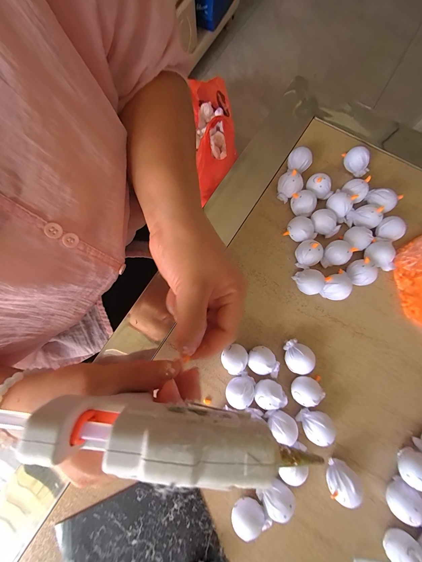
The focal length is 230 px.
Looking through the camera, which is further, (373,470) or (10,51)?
(373,470)

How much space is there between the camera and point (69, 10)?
0.151 meters

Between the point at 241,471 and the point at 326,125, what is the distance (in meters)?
0.365

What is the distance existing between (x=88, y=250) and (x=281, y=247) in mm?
193

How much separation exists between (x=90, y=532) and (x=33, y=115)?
1.088ft

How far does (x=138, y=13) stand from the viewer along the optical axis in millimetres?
180

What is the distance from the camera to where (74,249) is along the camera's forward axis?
0.186m

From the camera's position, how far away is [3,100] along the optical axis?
13.5cm

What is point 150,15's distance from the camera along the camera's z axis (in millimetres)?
188

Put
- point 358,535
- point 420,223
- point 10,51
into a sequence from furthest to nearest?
point 420,223 → point 358,535 → point 10,51

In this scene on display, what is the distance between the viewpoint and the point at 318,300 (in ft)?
0.813

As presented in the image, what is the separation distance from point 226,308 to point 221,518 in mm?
193

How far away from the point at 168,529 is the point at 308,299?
247 millimetres

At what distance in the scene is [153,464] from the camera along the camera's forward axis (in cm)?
9.3

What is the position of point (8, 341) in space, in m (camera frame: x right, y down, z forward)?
(-0.175, 0.053, 0.203)

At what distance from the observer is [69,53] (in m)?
0.152

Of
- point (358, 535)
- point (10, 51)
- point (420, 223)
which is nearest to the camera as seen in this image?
point (10, 51)

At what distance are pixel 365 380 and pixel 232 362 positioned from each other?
0.449ft

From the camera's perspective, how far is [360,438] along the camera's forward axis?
22.2cm

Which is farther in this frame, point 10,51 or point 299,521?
point 299,521

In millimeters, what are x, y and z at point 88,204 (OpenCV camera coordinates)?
(-101, -62, 191)

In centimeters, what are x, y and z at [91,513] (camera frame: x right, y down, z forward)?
(-10.7, 20.8, 20.9)
